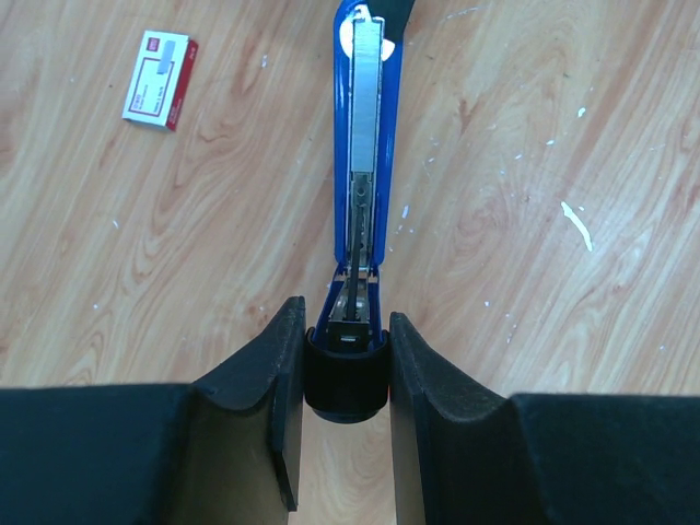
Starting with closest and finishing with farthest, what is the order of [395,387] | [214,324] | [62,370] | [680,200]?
[395,387], [680,200], [214,324], [62,370]

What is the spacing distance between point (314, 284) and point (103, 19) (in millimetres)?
276

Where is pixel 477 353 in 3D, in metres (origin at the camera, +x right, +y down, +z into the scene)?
(0.076, 0.055, 0.269)

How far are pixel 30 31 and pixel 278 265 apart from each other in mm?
293

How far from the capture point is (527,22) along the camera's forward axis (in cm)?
27.5

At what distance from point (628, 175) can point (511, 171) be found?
0.226ft

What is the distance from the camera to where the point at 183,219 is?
313mm

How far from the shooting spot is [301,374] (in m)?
0.111

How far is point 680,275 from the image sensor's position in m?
0.250

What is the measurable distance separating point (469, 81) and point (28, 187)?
0.349m

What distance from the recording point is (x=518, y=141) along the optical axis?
0.272m

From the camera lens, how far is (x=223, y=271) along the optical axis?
0.305 m

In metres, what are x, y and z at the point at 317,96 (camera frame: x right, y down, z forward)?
(-0.027, -0.119, 0.299)

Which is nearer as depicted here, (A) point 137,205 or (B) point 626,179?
(B) point 626,179

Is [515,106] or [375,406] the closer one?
[375,406]

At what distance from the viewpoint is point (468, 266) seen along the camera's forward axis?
0.273 m

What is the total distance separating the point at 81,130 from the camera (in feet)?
1.097

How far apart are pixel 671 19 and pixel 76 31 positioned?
0.429 metres

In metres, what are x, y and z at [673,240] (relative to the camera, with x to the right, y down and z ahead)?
(0.189, -0.016, 0.252)

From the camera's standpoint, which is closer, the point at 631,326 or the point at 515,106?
the point at 631,326

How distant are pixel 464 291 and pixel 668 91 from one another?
17.3 cm

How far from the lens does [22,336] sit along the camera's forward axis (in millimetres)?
333

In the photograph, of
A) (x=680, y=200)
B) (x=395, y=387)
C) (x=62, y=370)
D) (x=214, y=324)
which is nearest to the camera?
(x=395, y=387)
